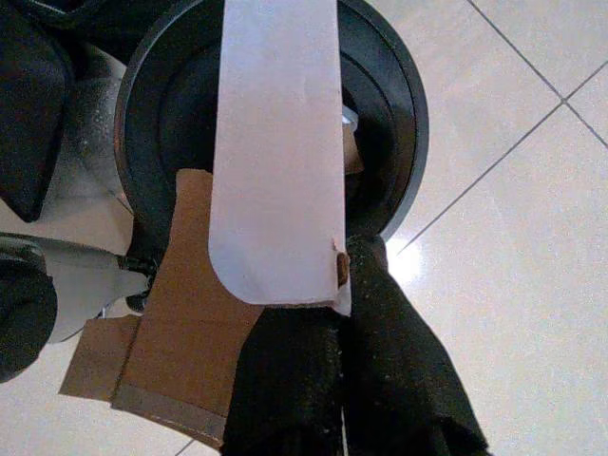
* **pixel 363,154 vs the white paper strip seen at 277,161 closest:** white paper strip seen at 277,161
* **pixel 496,178 camera range (millimeters):** 542
* **pixel 103,19/pixel 225,120 closer to camera:** pixel 225,120
